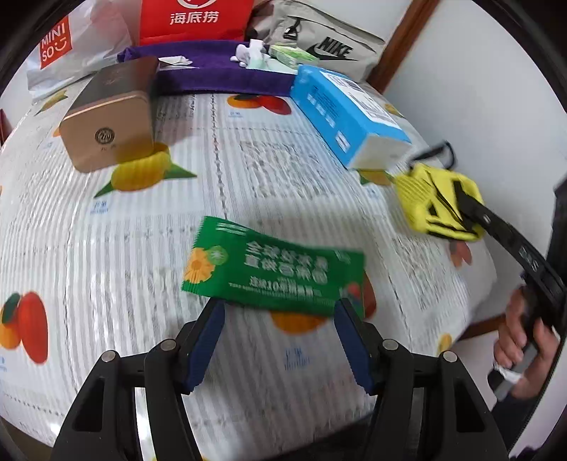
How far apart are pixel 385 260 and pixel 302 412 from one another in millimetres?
138

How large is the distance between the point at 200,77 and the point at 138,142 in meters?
0.133

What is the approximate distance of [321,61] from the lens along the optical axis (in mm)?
364

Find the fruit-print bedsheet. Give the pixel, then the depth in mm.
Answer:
(106, 248), 111 mm

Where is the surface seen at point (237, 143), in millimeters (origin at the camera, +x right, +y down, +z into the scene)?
(-39, -97, 187)

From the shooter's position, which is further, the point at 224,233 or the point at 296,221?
the point at 296,221

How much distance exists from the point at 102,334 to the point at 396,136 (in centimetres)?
30.1

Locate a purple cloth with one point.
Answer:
(220, 67)

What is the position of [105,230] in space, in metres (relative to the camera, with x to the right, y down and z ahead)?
(-0.120, -0.011, 0.115)

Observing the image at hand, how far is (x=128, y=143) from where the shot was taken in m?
0.130

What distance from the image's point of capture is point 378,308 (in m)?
0.152

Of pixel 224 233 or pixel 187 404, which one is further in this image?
pixel 224 233

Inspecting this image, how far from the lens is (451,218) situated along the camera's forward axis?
154 mm

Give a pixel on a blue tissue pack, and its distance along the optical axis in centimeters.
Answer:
(344, 117), 18.6 centimeters

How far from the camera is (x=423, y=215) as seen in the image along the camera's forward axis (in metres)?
0.144

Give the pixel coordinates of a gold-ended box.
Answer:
[110,117]

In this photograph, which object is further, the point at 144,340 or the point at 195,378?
the point at 144,340

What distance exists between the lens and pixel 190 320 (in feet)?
0.370

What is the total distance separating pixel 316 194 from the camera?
7.19 inches

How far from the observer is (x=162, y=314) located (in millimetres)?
109

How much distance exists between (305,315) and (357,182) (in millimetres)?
150

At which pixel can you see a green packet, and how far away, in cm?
(273, 271), 13.4 cm
